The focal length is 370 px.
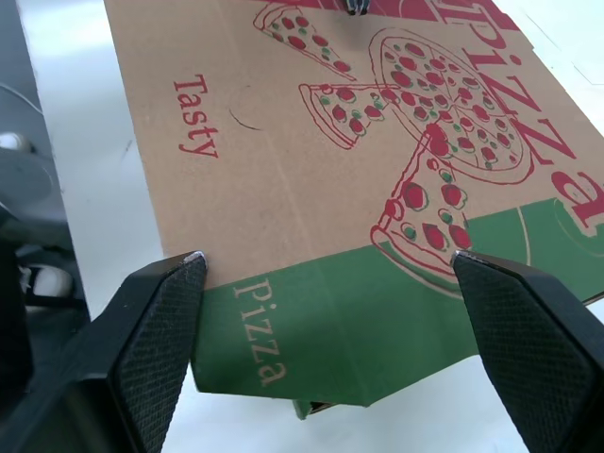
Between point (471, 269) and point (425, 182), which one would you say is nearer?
point (471, 269)

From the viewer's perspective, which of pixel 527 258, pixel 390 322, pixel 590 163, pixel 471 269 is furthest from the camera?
pixel 590 163

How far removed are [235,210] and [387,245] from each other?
54 millimetres

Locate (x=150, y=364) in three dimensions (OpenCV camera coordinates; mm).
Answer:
(-27, 24, 66)

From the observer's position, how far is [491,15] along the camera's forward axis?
24.5 cm

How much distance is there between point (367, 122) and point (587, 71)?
291 mm

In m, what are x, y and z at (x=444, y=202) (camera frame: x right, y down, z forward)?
(0.058, -0.010, 0.151)

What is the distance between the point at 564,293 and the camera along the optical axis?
0.069 metres

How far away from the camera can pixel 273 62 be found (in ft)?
0.503

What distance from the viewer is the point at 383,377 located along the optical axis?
4.28 inches

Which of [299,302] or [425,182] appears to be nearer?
[299,302]

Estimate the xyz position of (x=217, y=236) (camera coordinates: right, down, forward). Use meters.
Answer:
(-0.025, 0.003, 0.112)

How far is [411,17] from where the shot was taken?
209mm

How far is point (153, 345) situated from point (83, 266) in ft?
0.562

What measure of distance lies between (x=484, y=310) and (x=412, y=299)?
0.036 m

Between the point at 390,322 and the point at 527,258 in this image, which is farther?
the point at 527,258

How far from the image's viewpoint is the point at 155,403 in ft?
0.222

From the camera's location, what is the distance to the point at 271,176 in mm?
128

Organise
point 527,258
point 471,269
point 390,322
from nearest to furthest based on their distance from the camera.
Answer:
point 471,269, point 390,322, point 527,258

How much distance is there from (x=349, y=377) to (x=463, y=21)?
227mm

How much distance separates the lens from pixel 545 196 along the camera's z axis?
0.574 ft

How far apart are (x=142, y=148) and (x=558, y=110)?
0.228 metres

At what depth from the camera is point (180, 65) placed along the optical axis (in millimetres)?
138
